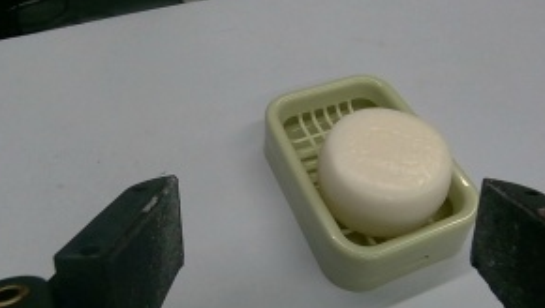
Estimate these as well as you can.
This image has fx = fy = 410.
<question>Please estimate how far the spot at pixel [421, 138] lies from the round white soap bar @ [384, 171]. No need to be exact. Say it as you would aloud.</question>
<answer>Three centimetres</answer>
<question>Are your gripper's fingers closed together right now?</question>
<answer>No, they're apart.</answer>
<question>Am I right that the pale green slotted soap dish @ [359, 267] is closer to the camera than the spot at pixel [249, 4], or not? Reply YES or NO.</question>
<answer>YES</answer>
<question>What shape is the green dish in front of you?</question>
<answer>The dish is a rectangle with rounded corners.</answer>
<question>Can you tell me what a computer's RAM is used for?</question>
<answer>RAM temporarily holds the data and programs a computer is currently using.</answer>
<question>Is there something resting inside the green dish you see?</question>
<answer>Yes, there is.</answer>
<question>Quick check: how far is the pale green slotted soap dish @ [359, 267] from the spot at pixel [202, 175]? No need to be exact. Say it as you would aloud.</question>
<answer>Eleven centimetres</answer>
